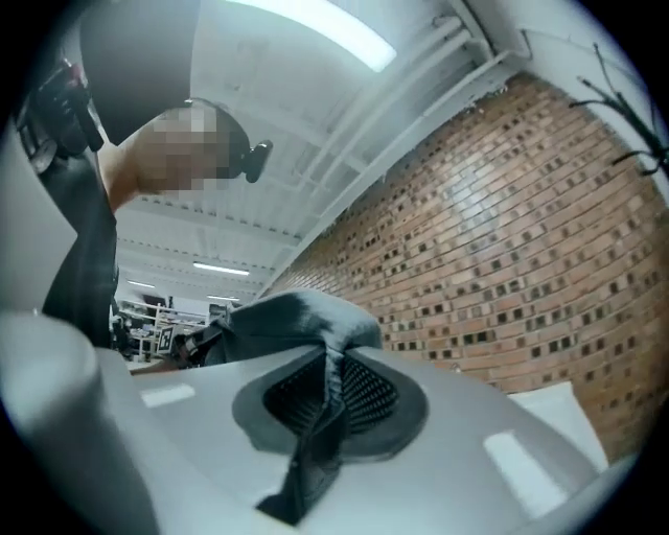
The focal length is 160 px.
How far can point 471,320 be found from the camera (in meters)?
0.601

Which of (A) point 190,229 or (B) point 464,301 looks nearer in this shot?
(B) point 464,301

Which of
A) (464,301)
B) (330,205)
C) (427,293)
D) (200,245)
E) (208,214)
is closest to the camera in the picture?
(464,301)

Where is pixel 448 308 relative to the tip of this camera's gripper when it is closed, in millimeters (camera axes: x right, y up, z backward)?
(598, -171, -602)

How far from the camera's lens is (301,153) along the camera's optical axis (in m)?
1.428

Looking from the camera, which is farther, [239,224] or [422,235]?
[239,224]

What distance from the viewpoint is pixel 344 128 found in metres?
1.014

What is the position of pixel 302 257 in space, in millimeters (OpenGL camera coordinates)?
(-519, 132, -2412)

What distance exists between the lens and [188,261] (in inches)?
114.18

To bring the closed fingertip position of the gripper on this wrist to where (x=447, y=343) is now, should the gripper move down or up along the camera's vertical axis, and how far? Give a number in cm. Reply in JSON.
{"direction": "down", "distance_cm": 34.7}

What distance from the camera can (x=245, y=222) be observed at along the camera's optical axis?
2312mm

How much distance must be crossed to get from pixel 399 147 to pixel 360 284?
3.915ft

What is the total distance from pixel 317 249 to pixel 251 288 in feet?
9.645

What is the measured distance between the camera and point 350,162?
141.8 centimetres

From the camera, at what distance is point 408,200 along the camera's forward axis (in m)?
1.034

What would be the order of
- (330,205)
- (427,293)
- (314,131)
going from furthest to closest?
(330,205)
(314,131)
(427,293)

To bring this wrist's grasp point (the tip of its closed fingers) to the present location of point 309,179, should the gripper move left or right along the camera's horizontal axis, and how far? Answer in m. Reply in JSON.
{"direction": "left", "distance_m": 0.255}

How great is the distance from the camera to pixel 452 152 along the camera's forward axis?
2.514ft

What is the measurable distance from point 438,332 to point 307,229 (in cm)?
240.3

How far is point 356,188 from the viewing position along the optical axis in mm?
1470

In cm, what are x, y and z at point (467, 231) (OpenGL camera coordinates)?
(70.0, 18.4, -68.6)

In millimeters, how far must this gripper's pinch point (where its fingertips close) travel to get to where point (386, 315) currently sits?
1022

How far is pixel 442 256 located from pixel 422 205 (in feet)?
1.242

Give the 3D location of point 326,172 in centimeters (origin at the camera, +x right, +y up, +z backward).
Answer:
(-9.2, 91.3, -141.1)

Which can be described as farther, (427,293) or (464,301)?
(427,293)

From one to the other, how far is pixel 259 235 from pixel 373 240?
2.029m

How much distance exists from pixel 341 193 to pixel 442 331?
4.827 feet
